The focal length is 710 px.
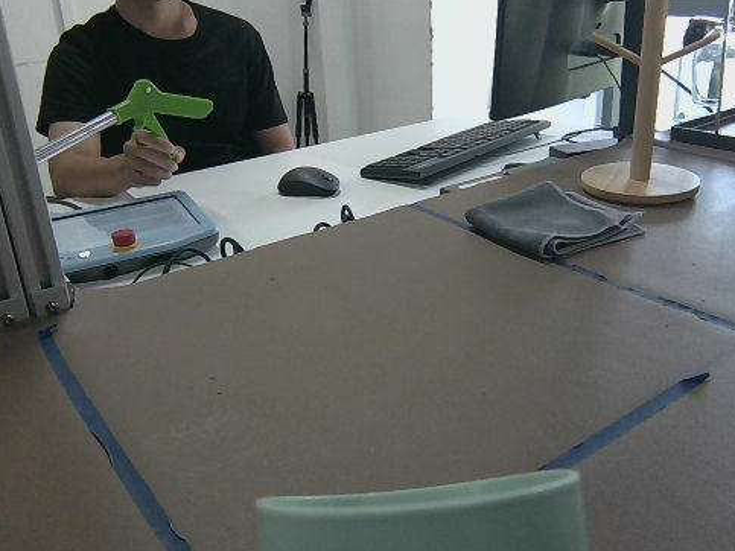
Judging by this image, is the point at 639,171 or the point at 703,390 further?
the point at 639,171

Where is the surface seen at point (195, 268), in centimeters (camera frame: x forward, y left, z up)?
(65.6, 15.9, 0.6)

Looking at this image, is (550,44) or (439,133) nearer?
(550,44)

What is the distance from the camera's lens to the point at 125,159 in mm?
1094

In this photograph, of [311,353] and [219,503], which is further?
[311,353]

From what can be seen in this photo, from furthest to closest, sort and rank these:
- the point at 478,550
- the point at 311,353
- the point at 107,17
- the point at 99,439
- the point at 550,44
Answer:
the point at 107,17
the point at 550,44
the point at 311,353
the point at 99,439
the point at 478,550

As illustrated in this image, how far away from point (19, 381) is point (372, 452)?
0.848 ft

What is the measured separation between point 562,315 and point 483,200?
0.920 feet

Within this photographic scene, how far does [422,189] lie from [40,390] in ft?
2.614

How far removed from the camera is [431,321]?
533mm

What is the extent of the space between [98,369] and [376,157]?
0.965 metres

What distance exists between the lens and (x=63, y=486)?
386 mm

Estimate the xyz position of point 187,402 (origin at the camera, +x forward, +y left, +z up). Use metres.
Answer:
(0.453, 0.114, -0.081)

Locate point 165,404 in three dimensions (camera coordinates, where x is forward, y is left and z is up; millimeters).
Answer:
(453, 128, -82)

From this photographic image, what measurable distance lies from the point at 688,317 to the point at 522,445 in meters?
0.204

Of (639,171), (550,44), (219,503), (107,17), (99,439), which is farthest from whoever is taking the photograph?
(107,17)

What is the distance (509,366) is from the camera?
1.546 feet

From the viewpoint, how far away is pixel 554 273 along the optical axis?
601 mm

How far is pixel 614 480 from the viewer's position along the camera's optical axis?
0.365 m

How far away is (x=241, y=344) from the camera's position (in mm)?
518

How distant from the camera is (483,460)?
385 mm

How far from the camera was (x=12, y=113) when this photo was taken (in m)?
0.514

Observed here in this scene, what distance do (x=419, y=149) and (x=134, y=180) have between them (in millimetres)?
526
